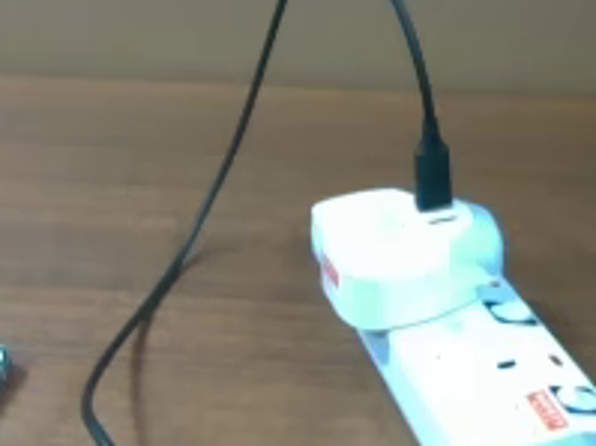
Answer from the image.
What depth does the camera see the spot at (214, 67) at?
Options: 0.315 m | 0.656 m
0.656 m
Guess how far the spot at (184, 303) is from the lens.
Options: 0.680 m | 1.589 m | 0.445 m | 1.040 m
0.445 m
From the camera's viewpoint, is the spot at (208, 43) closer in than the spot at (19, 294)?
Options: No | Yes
No
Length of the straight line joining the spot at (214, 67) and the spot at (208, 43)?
0.017 m
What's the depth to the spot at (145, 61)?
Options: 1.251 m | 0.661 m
0.661 m
